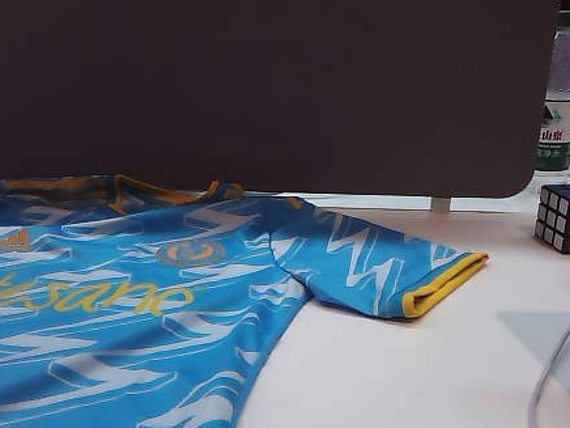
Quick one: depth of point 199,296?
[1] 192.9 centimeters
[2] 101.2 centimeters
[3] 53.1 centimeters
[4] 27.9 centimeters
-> 3
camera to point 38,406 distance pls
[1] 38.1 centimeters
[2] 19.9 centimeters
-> 1
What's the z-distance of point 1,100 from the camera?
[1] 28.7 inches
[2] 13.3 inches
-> 1
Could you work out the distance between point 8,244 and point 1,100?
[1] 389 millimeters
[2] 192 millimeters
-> 2
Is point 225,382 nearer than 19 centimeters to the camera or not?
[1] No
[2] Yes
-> 1
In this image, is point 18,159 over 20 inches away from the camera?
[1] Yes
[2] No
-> 1
